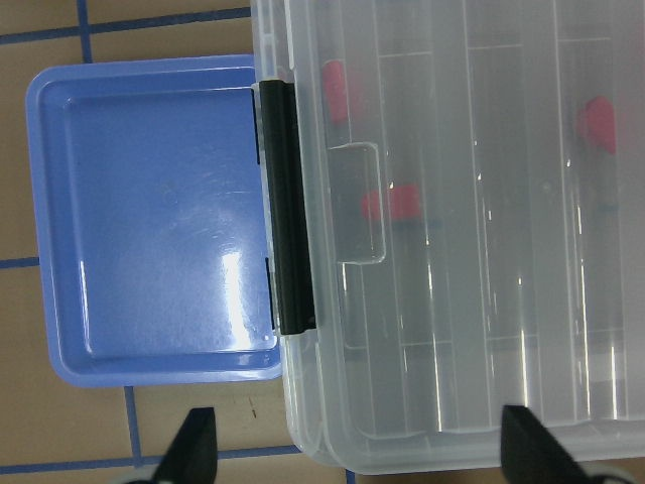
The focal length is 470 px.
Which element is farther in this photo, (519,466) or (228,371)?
(228,371)

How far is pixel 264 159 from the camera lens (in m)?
0.330

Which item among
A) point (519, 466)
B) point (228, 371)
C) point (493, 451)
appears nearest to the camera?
point (519, 466)

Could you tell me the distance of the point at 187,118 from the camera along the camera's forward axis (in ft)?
1.635

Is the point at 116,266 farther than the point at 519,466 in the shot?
Yes

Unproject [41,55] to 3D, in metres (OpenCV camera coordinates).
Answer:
(-0.309, -0.201, 0.502)

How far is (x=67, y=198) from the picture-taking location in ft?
1.654

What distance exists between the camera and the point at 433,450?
13.23 inches

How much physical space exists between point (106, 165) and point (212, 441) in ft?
1.442

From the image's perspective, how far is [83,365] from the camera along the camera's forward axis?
0.503 meters

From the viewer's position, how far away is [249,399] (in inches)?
20.39

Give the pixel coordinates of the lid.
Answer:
(454, 334)

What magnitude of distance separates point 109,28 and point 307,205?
1.123ft

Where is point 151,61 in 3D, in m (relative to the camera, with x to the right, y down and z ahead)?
(-0.179, -0.184, 0.475)

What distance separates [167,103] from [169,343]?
261 mm

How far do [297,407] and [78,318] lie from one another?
1.003 feet

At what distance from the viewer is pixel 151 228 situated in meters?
0.507

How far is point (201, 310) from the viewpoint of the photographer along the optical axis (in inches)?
20.16
